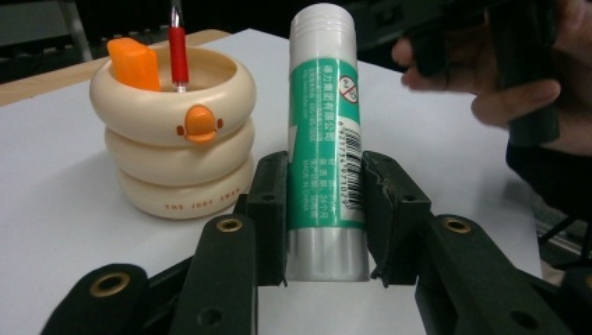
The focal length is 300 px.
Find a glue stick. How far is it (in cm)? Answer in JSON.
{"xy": [327, 250], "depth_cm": 7.7}
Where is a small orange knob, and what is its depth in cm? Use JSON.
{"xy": [200, 120], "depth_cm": 16.9}
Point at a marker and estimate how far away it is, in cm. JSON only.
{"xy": [179, 73], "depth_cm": 21.7}
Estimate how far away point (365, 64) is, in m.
0.53
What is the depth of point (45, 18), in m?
1.36
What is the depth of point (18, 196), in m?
0.22
